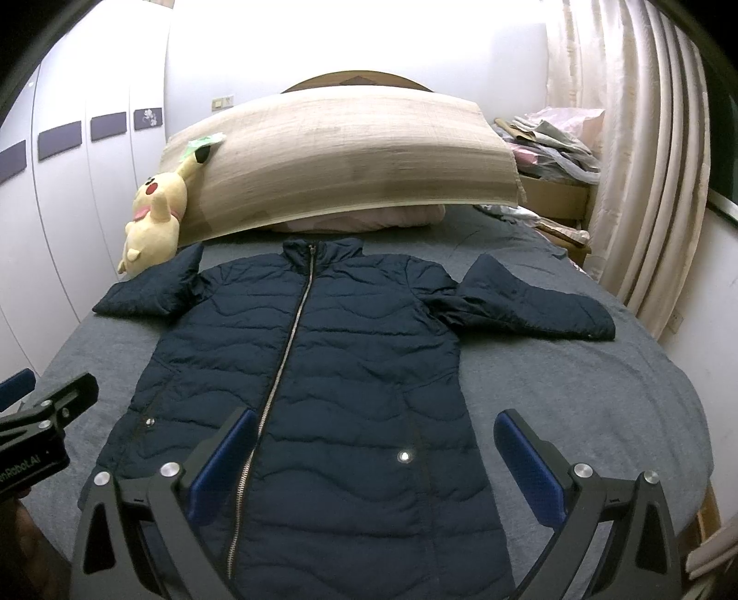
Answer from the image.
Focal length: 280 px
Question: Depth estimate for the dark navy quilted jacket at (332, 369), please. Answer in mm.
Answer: 360

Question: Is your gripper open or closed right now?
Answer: The gripper is open, with its two fingers spread wide apart.

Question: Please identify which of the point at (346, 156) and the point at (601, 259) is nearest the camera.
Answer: point at (346, 156)

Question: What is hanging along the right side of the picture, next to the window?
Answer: A pale beige curtain.

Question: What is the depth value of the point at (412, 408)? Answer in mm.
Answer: 320

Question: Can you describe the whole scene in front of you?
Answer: You are looking at a bedroom where a dark navy quilted jacket is laid out front side up on a grey bed, with its sleeves spread to the sides. A yellow plush toy sits near the head of the bed beside a large curved beige sheet or mat. White cabinet doors are on the left, and pale curtains and a pile of folded items are on the right.

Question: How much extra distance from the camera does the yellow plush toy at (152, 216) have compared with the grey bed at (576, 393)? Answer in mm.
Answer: 164

